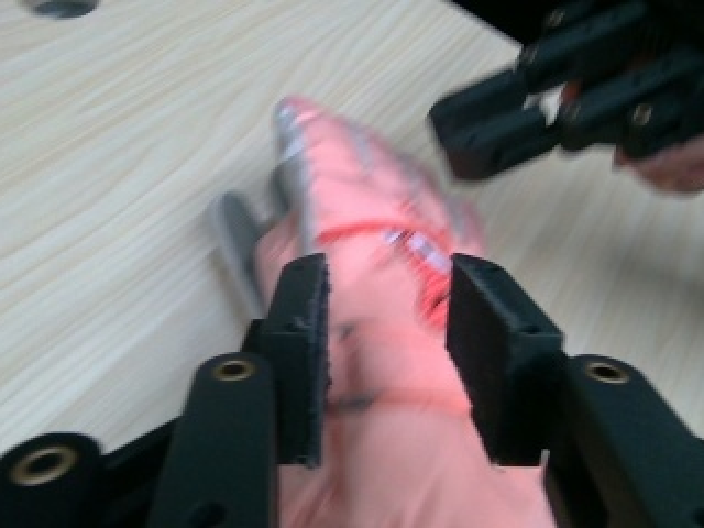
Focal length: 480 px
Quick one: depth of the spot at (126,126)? approx. 10.9in
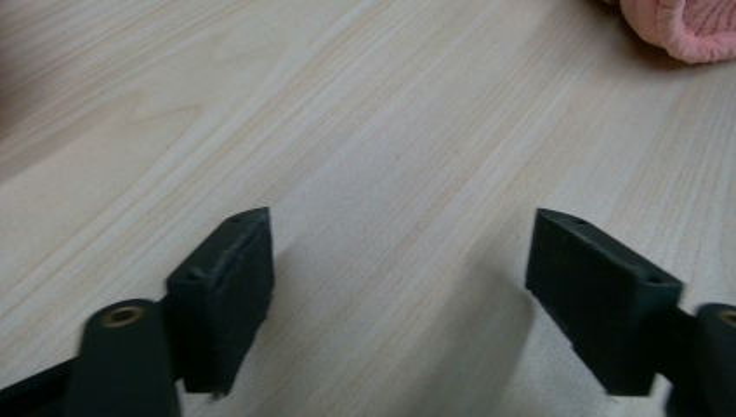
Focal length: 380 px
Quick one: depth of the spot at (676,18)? approx. 5.2in
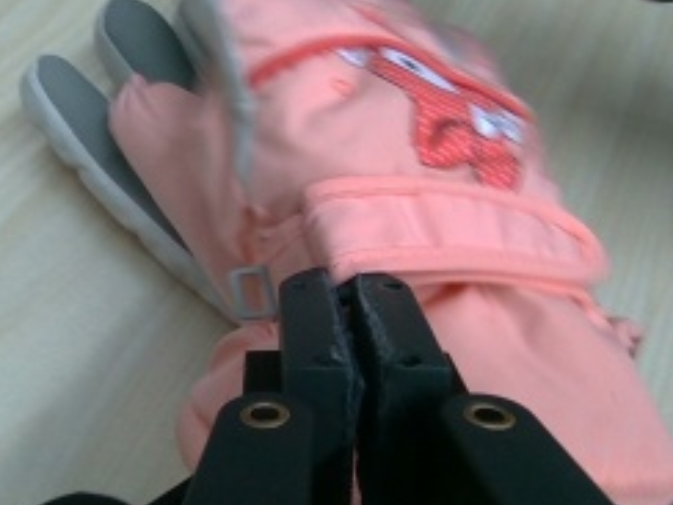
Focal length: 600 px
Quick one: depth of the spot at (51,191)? approx. 7.9in
